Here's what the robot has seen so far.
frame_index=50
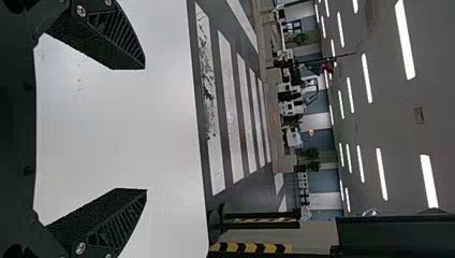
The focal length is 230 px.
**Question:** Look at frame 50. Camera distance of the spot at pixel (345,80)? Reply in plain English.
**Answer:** The picture puts the spot at pixel (345,80) at a depth of 8.86 meters.

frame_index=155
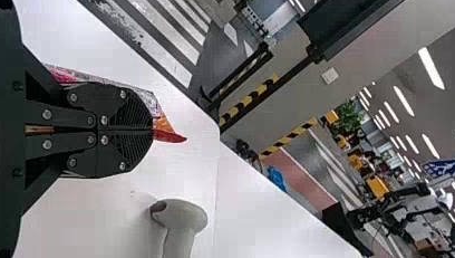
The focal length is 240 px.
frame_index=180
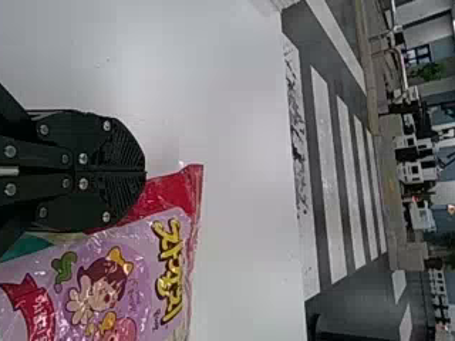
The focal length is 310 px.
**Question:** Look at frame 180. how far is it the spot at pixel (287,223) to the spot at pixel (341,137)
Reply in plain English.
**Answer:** Going straight from the spot at pixel (287,223) to the spot at pixel (341,137) covers 3.78 meters.

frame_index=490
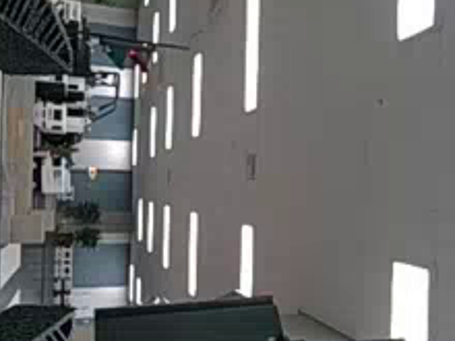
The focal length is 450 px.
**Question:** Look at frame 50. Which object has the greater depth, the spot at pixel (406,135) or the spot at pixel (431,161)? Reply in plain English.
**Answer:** Given the spot at pixel (406,135) and the spot at pixel (431,161), the farther one from the lens is the spot at pixel (406,135).

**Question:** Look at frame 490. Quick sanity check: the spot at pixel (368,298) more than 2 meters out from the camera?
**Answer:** Yes.

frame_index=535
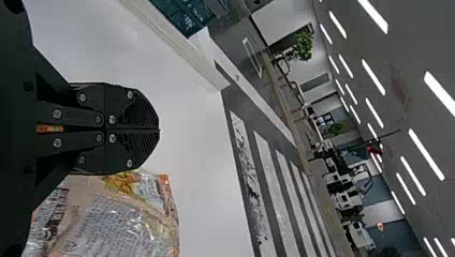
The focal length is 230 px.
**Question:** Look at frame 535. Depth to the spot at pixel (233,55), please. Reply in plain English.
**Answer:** From the look of it, the spot at pixel (233,55) is 4.67 meters from the camera.

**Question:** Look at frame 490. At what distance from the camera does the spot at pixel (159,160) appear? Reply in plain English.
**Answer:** The z-distance from the camera to the spot at pixel (159,160) is 10.15 meters.

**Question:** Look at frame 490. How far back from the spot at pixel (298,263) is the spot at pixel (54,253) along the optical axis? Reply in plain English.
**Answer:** The depth offset of the spot at pixel (54,253) relative to the spot at pixel (298,263) is 10.90 meters.

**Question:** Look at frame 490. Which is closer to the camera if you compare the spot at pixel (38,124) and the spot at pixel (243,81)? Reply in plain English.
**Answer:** Of the spot at pixel (38,124) and the spot at pixel (243,81), the lower depth value goes to the spot at pixel (243,81).

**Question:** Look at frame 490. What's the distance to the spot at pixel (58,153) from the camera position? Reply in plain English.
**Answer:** The z-distance from the camera to the spot at pixel (58,153) is 9.31 meters.

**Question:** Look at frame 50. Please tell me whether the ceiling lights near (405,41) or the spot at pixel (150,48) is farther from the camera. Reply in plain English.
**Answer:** Of the pair the ceiling lights near (405,41) and the spot at pixel (150,48), the one farther out is the ceiling lights near (405,41).

